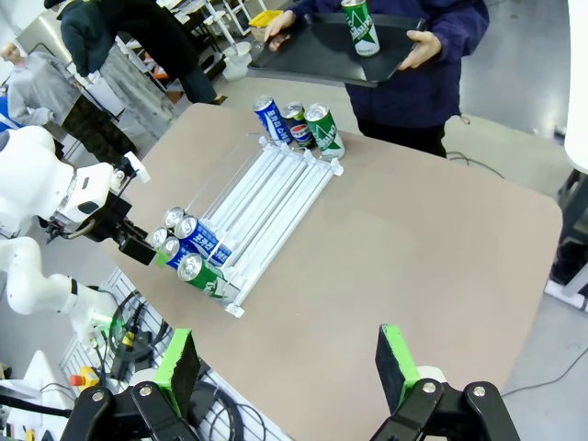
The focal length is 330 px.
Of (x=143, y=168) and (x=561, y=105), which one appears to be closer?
(x=143, y=168)

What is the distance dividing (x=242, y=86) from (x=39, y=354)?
258.2cm

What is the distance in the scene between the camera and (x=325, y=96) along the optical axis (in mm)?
2283

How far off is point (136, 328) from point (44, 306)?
0.958ft

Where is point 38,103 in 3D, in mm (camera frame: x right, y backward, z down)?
(-1721, -1658, -840)

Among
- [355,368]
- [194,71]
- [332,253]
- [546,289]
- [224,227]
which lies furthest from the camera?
[194,71]

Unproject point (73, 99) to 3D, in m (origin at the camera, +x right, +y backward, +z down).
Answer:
(-1.575, -1.898, -0.920)

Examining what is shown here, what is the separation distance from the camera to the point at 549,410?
94.4 centimetres

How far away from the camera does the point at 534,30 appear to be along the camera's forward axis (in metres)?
1.874

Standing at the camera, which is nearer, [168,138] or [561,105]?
[168,138]

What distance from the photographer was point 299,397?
20.30 inches

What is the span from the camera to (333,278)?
0.601 m

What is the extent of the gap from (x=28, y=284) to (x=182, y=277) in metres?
0.502

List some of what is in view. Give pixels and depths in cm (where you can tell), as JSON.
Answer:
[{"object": "tray", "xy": [313, 57]}, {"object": "green can", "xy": [361, 28], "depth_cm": 55.0}]

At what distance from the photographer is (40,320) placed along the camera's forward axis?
240.8 cm

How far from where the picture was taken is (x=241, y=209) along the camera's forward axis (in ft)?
2.503

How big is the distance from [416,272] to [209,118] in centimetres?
81.8

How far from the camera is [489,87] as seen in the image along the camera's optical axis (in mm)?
1782
